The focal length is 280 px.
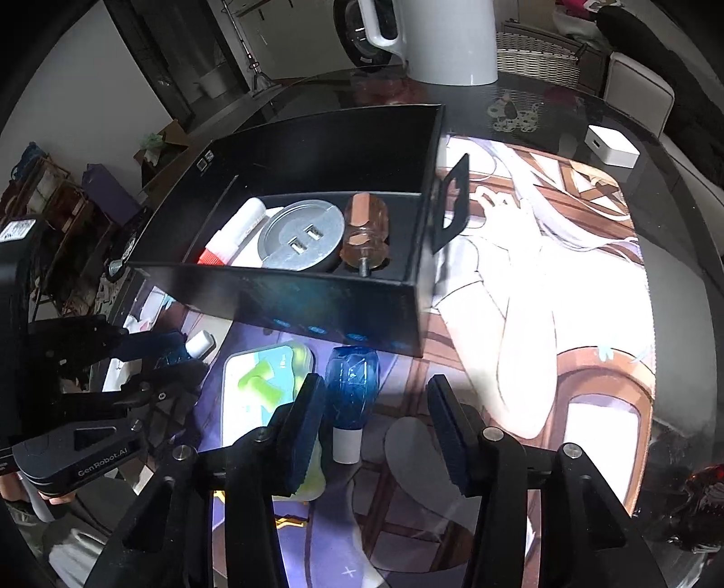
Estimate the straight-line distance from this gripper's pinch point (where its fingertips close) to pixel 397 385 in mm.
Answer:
12

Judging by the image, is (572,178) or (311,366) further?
(572,178)

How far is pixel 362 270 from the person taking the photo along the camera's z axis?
5.79 inches

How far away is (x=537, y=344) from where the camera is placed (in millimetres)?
129

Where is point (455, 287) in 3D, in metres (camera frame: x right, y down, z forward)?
(0.045, -0.015, 0.151)

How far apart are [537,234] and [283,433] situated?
18.0 centimetres

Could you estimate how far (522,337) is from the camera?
132 mm

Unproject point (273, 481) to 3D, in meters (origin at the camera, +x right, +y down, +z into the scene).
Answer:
(-0.027, 0.045, 0.061)

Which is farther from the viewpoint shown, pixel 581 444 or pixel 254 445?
pixel 581 444

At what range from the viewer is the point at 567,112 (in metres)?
0.223

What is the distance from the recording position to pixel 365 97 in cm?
29.6

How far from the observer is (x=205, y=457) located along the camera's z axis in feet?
0.213

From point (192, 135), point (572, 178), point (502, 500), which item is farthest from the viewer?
point (192, 135)

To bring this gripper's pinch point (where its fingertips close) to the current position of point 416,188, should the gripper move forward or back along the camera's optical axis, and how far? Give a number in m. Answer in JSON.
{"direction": "forward", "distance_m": 0.048}

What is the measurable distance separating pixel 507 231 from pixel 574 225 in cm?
5.7

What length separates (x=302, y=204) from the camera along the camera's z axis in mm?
172

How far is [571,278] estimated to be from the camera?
0.139m

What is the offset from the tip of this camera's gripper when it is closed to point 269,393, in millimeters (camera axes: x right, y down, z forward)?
(-54, 4, 1)

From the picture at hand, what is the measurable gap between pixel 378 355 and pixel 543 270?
0.365ft

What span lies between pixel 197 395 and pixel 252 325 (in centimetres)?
6.4

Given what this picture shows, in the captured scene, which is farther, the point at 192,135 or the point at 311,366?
the point at 192,135

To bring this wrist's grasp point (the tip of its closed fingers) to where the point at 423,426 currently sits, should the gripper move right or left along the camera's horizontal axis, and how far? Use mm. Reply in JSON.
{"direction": "right", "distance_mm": 22}

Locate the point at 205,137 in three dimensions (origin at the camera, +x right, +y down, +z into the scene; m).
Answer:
(-1.253, -1.300, 1.457)

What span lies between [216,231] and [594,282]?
274 mm

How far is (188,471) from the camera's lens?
0.178 feet

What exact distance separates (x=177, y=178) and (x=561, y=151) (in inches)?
59.45

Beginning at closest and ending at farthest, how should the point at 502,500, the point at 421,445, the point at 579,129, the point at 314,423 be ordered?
the point at 502,500 < the point at 314,423 < the point at 421,445 < the point at 579,129
